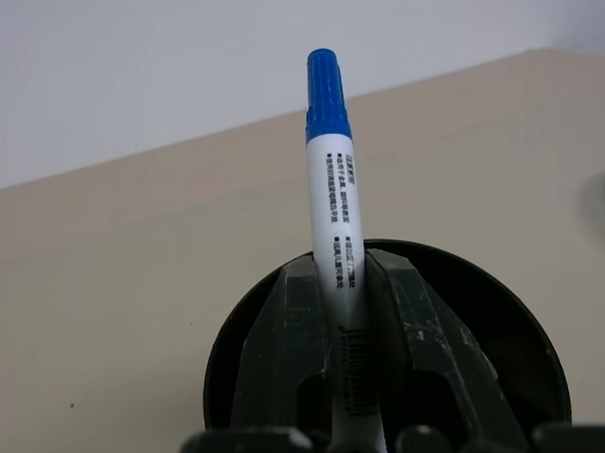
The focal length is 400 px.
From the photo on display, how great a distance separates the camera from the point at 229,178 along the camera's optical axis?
1.392 ft

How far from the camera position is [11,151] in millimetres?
488

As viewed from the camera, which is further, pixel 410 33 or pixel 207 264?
pixel 410 33

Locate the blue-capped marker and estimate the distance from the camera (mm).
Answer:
[332, 183], 101 mm

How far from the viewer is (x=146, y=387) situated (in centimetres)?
23.4

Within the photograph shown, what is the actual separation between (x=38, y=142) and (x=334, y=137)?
526mm

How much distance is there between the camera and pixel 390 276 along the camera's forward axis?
0.255 feet

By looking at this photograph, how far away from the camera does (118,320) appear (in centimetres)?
27.9

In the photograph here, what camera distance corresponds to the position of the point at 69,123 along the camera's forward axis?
0.496 m

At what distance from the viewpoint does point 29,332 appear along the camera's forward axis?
278mm

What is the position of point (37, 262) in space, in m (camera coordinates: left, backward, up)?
(0.234, -0.343, -0.032)

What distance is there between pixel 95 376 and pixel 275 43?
463 mm

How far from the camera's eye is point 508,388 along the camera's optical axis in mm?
133

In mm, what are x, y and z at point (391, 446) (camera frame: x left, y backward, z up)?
(-15, -66, -37)

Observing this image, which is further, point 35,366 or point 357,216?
point 35,366

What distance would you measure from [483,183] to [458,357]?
1.084 ft

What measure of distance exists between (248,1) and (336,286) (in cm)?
51.3

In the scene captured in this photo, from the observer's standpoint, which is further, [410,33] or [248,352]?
[410,33]
